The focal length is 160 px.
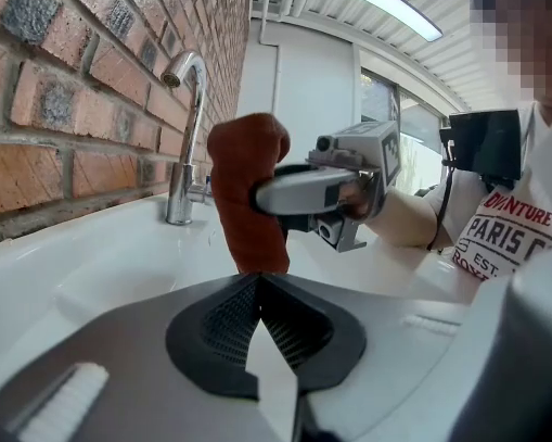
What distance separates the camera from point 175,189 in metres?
0.24

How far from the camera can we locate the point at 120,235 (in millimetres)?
148

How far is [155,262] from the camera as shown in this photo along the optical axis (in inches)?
6.36

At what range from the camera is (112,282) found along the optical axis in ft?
0.34

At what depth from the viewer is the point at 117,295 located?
0.10 meters

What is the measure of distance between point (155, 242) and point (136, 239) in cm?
2.7

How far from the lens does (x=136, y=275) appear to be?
0.424ft

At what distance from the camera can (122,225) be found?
153 millimetres

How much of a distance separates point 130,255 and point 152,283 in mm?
46

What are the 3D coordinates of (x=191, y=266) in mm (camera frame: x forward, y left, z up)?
(197, 109, -63)

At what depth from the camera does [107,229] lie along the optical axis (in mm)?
131

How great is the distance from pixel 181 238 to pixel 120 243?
0.301 feet

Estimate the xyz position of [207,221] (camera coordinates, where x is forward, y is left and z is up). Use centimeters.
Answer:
(32.9, 14.4, -0.2)

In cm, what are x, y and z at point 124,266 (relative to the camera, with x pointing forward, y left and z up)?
(12.7, 15.3, -5.3)

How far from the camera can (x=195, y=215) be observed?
327 mm
